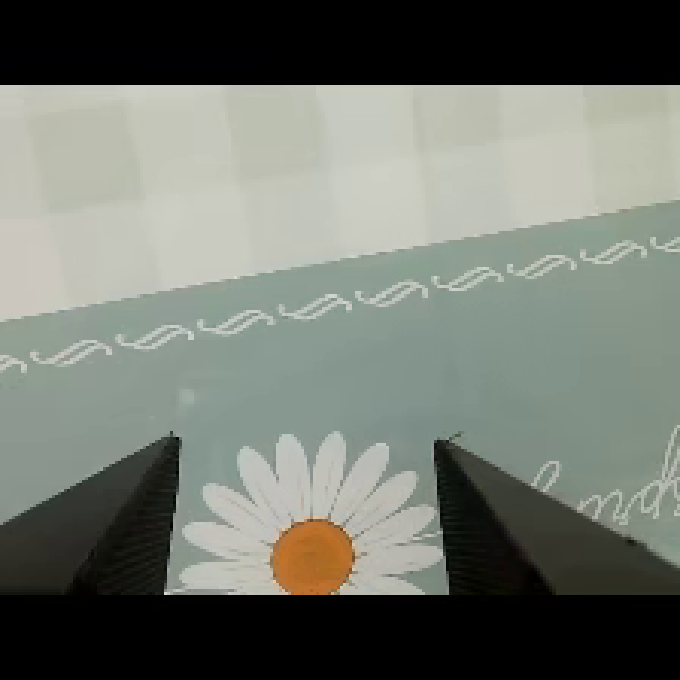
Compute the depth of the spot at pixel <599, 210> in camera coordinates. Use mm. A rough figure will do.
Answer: 331mm.
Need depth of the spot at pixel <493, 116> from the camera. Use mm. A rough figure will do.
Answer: 318mm.
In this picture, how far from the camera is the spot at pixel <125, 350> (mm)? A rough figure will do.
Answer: 309mm.
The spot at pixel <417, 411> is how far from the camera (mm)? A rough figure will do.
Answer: 330mm.
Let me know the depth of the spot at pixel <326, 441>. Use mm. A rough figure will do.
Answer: 326mm.
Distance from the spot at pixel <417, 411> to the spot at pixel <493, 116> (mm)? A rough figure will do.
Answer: 134mm.
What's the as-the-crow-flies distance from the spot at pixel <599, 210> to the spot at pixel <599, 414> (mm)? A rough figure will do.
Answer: 95mm.
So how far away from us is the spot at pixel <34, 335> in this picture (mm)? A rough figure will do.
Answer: 303mm.
